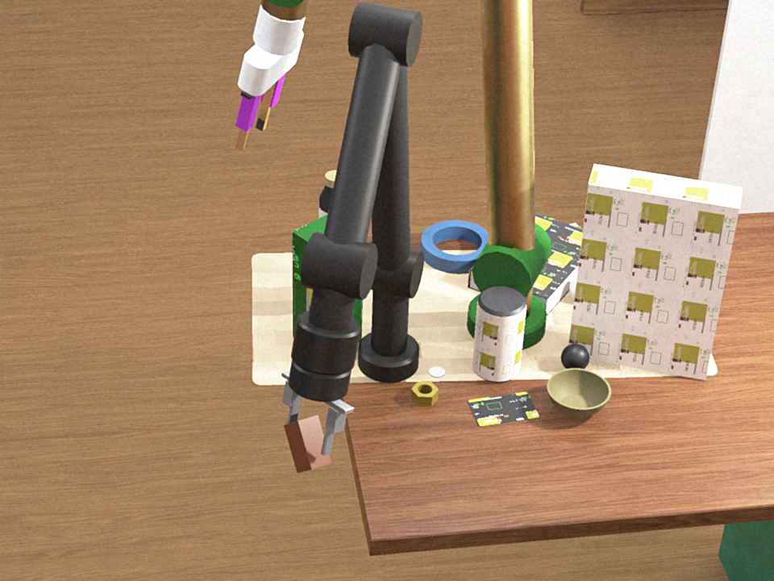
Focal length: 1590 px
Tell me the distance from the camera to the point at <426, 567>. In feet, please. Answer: ~9.9 feet
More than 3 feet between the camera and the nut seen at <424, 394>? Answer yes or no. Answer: Yes
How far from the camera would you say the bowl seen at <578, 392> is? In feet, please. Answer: ~7.1 feet
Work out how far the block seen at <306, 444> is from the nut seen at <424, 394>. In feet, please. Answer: ~1.0 feet
